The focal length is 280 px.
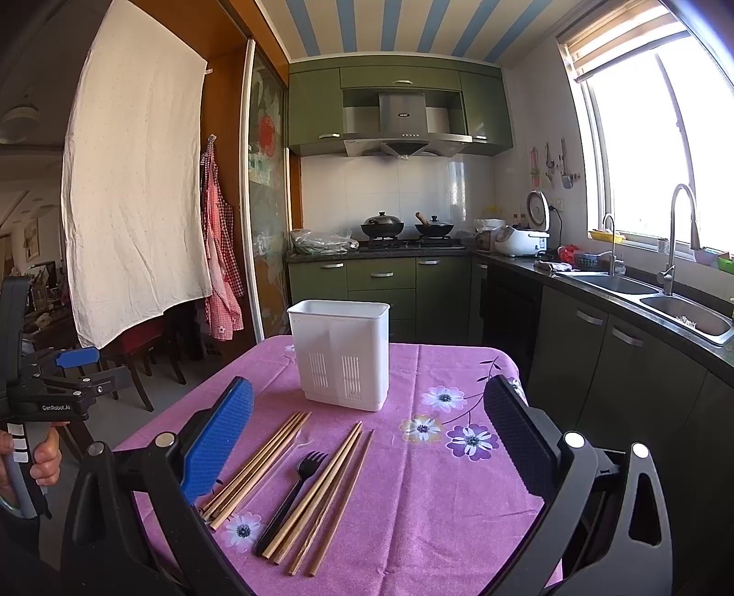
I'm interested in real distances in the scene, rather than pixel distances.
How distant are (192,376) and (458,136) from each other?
264.1cm

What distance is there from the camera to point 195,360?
2.059m

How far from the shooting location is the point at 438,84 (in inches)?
64.53

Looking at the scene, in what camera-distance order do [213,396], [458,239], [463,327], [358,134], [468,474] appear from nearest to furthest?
[468,474], [213,396], [358,134], [463,327], [458,239]

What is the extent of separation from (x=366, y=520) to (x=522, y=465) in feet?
0.770

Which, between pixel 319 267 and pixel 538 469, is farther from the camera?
pixel 319 267

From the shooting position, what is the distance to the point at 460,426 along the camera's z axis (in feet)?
1.175

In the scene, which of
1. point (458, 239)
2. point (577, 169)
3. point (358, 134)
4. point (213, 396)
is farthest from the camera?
point (458, 239)

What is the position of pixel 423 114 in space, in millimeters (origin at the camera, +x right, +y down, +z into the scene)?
(456, -1456, 1802)

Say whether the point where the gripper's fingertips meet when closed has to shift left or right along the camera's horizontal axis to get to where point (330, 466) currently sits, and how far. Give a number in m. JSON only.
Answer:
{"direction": "left", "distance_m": 0.042}

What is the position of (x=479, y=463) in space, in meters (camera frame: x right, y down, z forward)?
(0.140, 0.197, 0.285)

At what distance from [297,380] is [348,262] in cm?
143.4

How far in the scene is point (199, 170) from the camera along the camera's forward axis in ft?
3.863

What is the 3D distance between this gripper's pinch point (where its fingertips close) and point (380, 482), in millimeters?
226

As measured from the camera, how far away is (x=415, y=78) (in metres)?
1.633

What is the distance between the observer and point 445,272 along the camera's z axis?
1887mm

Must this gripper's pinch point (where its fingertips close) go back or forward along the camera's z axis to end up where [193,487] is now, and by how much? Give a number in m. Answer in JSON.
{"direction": "back", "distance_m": 0.070}

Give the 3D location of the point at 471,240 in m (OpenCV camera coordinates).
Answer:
(0.862, -0.501, 2.126)

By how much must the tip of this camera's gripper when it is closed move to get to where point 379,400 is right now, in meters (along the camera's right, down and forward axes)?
(0.021, 0.110, 0.274)

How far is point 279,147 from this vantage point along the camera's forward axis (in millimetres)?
1749

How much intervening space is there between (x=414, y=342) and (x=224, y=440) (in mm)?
2029

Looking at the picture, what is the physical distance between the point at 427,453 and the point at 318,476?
13.8 centimetres

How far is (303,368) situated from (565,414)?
3.201 ft

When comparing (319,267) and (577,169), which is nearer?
(577,169)

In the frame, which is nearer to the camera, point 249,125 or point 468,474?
point 468,474

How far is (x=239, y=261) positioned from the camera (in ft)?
4.345

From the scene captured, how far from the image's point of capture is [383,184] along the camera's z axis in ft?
7.365
